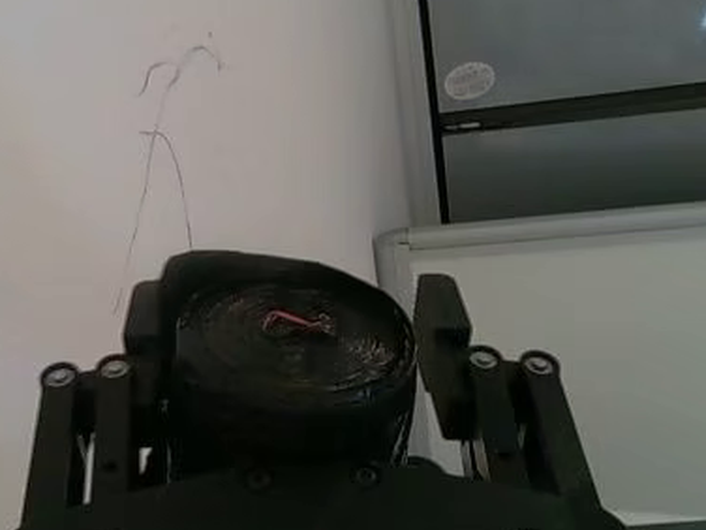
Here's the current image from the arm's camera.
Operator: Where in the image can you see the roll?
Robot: (286, 348)
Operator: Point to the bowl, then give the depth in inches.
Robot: not in the image
